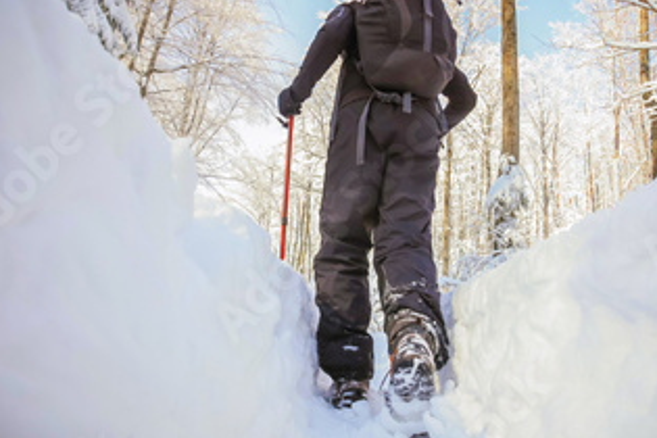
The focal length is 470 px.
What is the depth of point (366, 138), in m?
1.664
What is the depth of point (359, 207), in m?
1.647
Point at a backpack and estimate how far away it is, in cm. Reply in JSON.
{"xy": [405, 28], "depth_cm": 163.0}
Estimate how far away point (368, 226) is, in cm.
170.2
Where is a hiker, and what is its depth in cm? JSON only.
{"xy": [382, 174], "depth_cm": 168.2}
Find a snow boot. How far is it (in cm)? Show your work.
Position in the image: (411, 368)
Opposite edges: (409, 422), (411, 311)
Size in the image = sqrt((411 - 409)**2 + (422 - 311)**2) = 111 px
Actual size ~ 32.8 cm
Depth = focal length * actual size / size in the image = 470 * 32.8 / 111 = 138.9 cm
